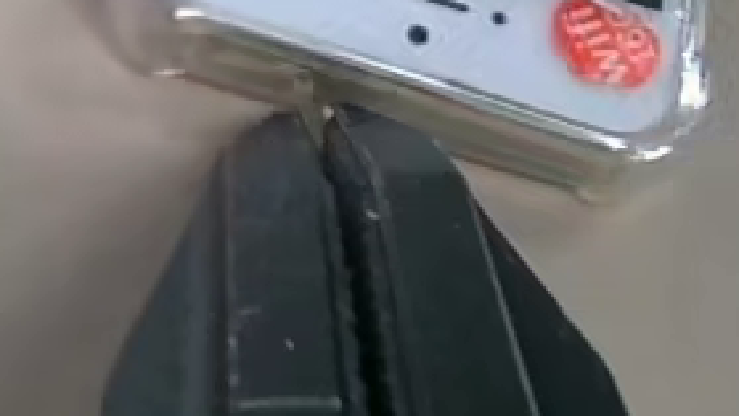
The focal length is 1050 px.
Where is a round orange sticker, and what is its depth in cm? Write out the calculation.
Pixel: (607, 43)
Opposite edges: (555, 25), (659, 65)
Apparent span = √((659 − 555)² + (65 − 25)²) = 111 px
Physical span ≈ 1.1 cm
Distance = focal length × physical span ÷ apparent span = 1050 × 1.1 ÷ 111 = 10.4 cm
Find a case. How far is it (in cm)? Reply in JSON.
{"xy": [165, 38], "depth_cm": 10.4}
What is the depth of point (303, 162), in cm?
8.9
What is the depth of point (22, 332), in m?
0.09
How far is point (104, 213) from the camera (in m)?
0.10
